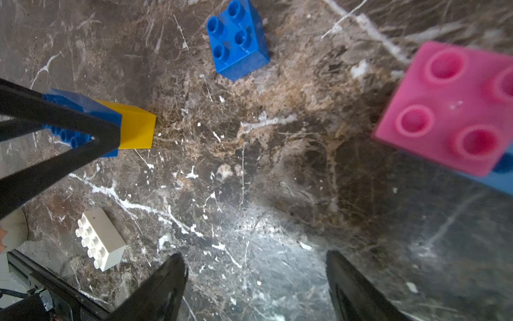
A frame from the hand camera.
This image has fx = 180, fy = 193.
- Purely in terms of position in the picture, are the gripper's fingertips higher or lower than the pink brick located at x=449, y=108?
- lower
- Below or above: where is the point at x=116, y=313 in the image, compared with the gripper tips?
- below
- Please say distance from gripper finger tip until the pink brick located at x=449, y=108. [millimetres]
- about 97 millimetres
